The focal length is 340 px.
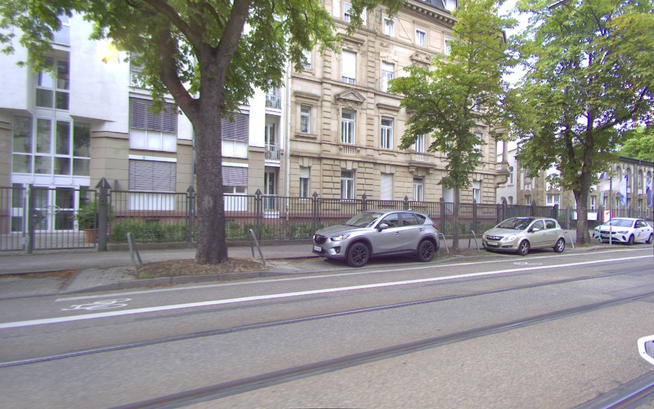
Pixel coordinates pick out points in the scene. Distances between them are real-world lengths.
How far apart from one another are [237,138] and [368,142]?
8805 mm

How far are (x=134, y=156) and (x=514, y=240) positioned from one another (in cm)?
1768

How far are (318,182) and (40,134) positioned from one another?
47.4 ft

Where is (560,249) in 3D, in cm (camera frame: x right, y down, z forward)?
(1011, 179, 1471)

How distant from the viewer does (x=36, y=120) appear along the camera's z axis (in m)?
16.3

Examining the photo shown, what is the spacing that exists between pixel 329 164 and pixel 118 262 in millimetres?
14392

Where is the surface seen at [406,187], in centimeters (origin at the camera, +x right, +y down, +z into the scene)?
(567, -134, 2471)

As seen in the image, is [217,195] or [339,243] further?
[339,243]

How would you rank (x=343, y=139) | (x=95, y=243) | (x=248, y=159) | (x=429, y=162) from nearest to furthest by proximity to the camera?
1. (x=95, y=243)
2. (x=248, y=159)
3. (x=343, y=139)
4. (x=429, y=162)

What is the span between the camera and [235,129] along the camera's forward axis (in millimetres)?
19426

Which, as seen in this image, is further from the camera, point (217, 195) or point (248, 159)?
point (248, 159)

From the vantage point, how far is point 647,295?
6.32 m

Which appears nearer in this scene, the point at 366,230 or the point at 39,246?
the point at 366,230

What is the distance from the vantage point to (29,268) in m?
8.24

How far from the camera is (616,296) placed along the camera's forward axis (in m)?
6.15

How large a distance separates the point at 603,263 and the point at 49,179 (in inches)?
871

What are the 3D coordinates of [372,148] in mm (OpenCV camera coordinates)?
(3030, -3954, 23393)

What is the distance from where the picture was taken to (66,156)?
624 inches

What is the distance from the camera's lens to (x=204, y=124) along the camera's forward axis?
326 inches

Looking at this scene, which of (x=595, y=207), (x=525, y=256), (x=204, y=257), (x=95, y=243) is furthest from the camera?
(x=595, y=207)

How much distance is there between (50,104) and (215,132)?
12552 mm

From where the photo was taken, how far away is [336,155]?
70.9 ft

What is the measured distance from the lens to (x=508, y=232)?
44.2 feet
